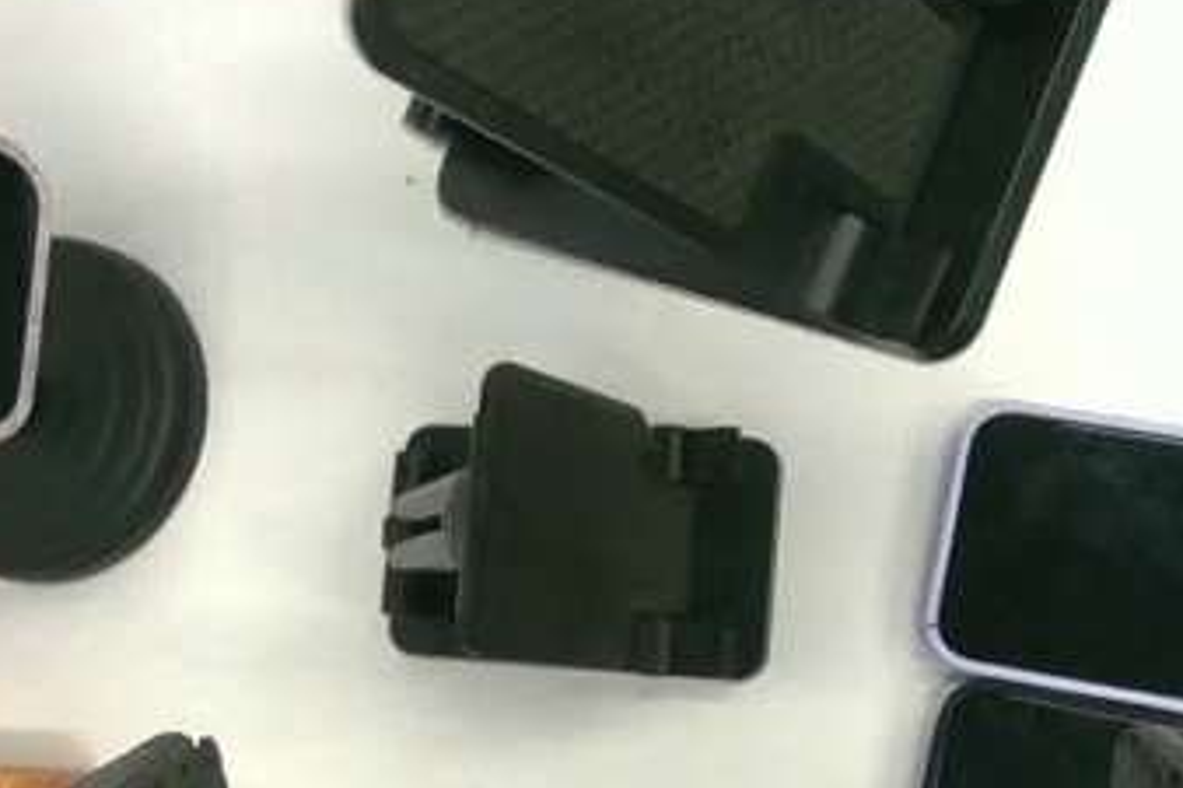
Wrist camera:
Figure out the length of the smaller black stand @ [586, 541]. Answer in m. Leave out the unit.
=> 0.107
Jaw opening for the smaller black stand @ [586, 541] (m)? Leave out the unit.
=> 0.069
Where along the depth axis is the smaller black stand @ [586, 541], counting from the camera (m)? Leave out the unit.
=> 0.381
